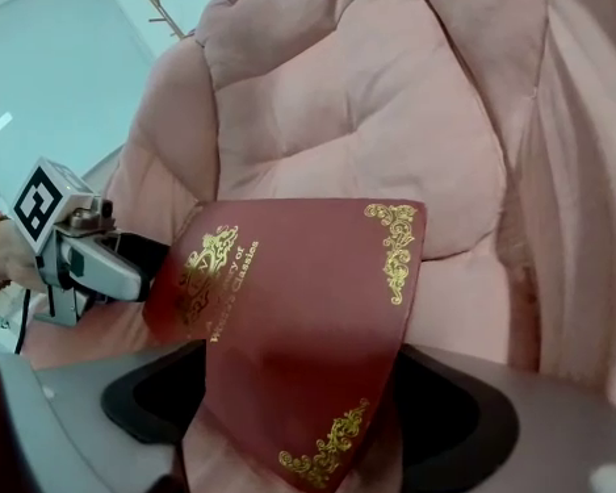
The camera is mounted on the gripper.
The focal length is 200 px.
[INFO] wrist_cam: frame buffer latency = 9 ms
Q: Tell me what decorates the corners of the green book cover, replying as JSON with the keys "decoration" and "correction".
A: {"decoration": "ornate gold scrollwork", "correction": "The cover is dark red, not green."}
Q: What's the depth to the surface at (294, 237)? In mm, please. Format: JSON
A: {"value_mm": 132}
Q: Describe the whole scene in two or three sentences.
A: A dark red hardcover with gold ornaments is in front of pink, cushioned upholstery. Dark-tipped gripper jaws reach in from the bottom of the view, and another gripper-like device with a black-and-white square marker is at the left. A pale blue-green wall is visible at the upper left.
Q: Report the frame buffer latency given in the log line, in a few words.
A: 9 ms
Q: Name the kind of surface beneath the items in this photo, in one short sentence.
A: It is soft, padded pink fabric, like a cushioned seat.
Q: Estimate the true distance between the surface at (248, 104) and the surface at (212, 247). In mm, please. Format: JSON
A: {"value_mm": 217}
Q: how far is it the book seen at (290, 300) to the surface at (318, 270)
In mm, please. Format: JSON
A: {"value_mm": 24}
